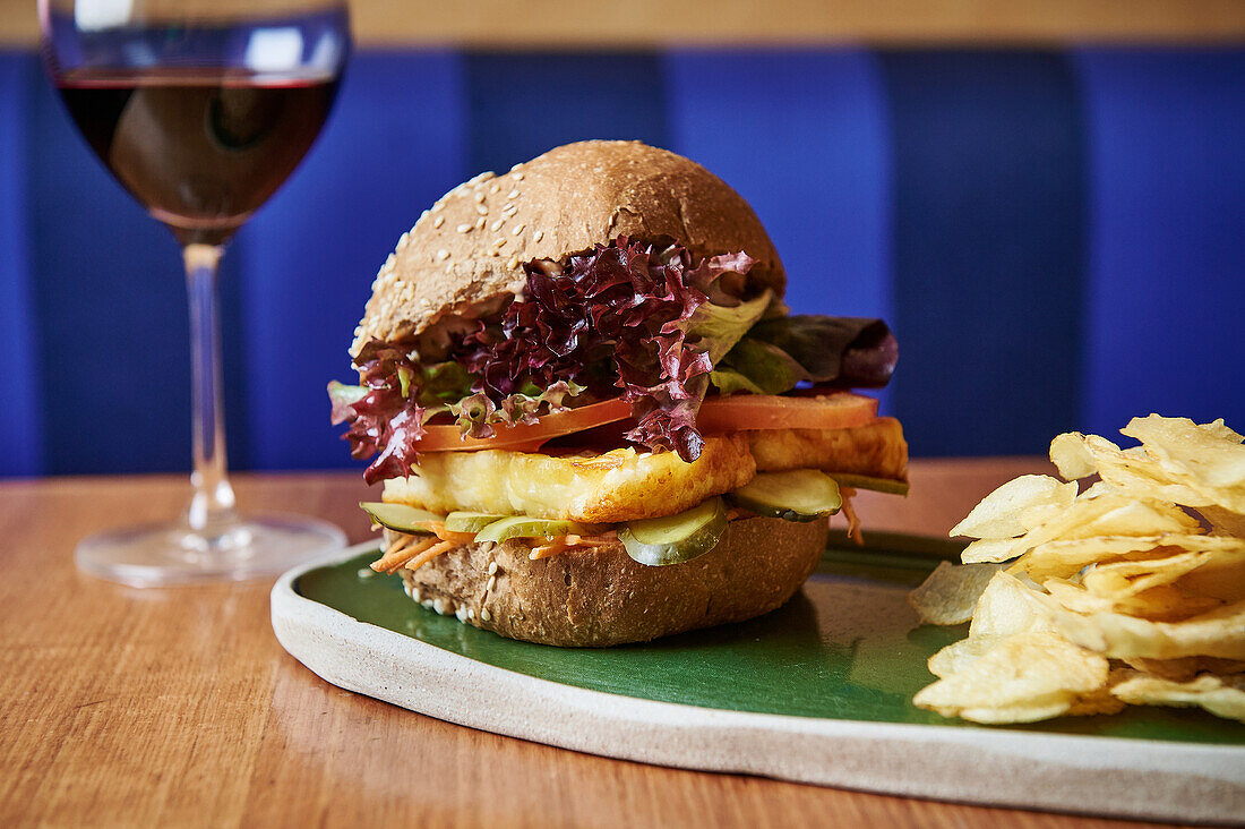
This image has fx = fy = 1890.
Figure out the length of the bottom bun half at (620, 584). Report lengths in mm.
97 mm.
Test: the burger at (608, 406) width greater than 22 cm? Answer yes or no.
No.
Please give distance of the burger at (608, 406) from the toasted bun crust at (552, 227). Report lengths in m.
0.045 m.
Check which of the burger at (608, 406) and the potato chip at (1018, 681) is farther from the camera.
The burger.
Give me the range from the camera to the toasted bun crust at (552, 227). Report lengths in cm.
45.8 cm.
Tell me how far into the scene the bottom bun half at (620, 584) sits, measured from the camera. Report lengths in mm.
446 mm.
